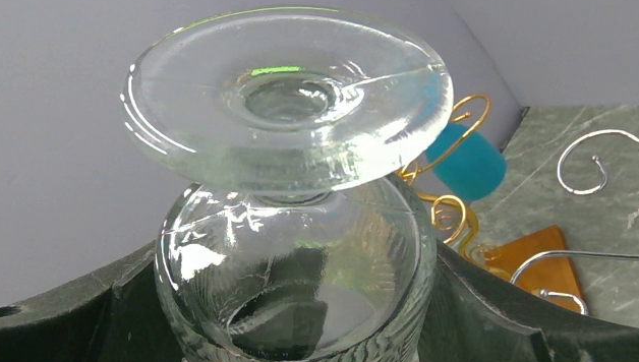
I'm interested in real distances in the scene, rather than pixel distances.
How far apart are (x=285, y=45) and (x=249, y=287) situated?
5.5 centimetres

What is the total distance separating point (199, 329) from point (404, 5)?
75.8 cm

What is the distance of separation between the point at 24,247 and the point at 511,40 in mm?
815

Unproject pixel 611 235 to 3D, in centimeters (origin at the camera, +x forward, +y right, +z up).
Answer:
(60.7, 40.5, -7.5)

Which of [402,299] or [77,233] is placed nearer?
[402,299]

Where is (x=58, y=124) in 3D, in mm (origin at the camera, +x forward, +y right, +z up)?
(539, -321, 69)

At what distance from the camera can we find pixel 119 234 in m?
0.59

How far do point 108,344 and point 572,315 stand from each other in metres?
0.09

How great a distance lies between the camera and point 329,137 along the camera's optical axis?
8.1 centimetres

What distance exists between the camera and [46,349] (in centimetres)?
6.6

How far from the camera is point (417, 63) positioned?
0.10 metres

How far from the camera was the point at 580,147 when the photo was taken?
2.408ft

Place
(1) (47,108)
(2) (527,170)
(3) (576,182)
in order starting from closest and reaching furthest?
1. (1) (47,108)
2. (3) (576,182)
3. (2) (527,170)

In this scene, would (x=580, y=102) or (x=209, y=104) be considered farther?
(x=580, y=102)

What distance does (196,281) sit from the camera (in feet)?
0.32

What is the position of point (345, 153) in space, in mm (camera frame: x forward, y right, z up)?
(78, 5, 5)

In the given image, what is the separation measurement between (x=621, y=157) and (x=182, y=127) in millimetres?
764

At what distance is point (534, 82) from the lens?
82.7 cm

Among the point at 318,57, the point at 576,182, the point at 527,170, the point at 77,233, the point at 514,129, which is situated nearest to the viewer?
the point at 318,57

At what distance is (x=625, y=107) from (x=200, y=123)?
0.83 m

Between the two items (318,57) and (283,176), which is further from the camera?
(318,57)

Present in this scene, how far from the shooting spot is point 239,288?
96mm

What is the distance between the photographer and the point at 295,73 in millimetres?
95
